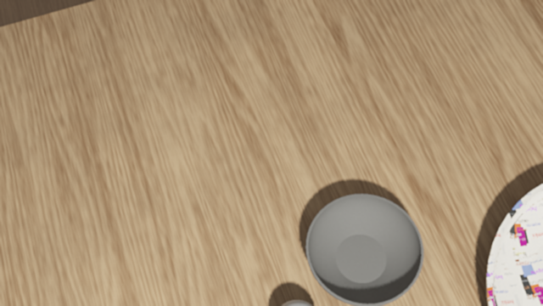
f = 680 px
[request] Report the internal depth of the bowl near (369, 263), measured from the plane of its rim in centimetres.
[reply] 3.1 centimetres
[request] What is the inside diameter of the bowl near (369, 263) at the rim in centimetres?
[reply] 10.7 centimetres
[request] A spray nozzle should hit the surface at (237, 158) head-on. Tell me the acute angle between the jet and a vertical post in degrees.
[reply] 0 degrees
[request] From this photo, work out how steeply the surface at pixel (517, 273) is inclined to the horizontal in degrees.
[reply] 24 degrees
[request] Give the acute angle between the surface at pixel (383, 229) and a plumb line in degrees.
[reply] 57 degrees
